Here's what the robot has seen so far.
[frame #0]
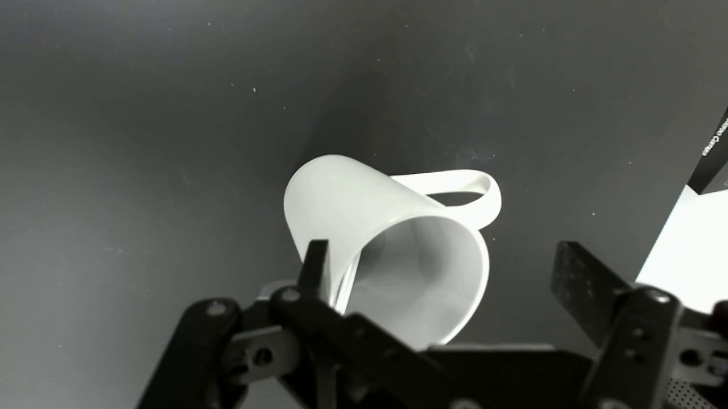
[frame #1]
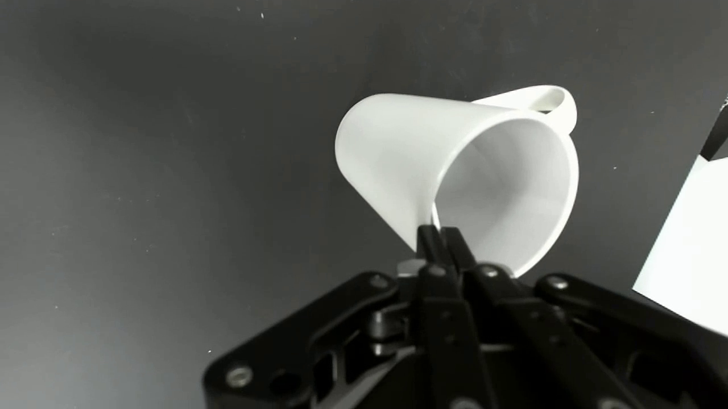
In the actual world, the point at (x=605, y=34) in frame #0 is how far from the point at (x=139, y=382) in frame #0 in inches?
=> about 18.0 in
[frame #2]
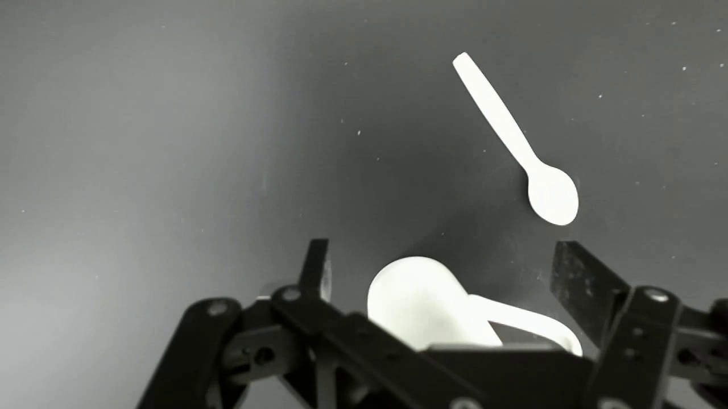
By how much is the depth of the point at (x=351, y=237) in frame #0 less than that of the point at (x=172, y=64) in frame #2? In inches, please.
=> 2.4 in
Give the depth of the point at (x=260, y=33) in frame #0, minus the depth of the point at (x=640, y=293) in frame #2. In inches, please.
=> 5.3 in
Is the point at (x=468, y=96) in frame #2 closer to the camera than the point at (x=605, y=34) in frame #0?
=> yep
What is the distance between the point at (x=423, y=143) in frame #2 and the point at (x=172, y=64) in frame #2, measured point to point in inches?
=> about 6.3 in
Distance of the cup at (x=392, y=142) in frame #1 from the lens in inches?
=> about 7.9 in
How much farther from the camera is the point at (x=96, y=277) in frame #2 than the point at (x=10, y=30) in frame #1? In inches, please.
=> 3.8 in
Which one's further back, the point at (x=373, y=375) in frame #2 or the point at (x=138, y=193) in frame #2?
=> the point at (x=138, y=193) in frame #2
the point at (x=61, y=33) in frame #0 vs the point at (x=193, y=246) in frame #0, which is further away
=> the point at (x=193, y=246) in frame #0
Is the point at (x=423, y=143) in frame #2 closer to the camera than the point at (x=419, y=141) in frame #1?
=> nope
